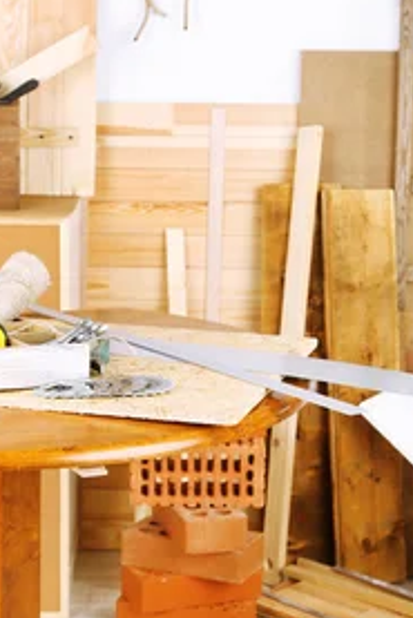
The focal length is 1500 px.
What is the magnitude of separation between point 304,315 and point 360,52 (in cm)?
80

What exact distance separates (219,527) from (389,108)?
4.73ft

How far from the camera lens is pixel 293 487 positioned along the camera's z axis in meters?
4.64

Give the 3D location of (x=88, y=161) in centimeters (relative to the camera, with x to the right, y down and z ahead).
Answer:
(-35, -43, 442)

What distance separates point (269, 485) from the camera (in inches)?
180

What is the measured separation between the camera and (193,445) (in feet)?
7.09

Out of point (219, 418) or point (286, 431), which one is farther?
point (286, 431)

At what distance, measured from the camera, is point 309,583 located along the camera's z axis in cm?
431

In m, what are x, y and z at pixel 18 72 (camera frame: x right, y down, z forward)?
(-0.53, -0.67, 4.27)

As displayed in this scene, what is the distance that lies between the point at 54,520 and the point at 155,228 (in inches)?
40.9

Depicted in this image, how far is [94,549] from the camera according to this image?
4.72m

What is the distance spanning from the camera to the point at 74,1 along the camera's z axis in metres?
4.36

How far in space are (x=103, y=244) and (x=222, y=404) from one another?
238cm

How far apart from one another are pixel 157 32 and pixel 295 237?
0.74 m

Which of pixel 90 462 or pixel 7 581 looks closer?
pixel 90 462

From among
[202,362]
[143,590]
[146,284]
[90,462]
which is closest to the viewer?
[90,462]

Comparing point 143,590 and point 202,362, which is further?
point 143,590

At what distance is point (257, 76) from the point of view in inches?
179

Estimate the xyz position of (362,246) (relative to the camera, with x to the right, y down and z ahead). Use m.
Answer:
(0.47, -0.19, 4.49)

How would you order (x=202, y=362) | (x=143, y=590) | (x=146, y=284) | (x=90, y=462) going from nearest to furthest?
(x=90, y=462), (x=202, y=362), (x=143, y=590), (x=146, y=284)

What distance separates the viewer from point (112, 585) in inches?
173

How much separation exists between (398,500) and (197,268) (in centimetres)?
94

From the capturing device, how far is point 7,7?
14.3ft
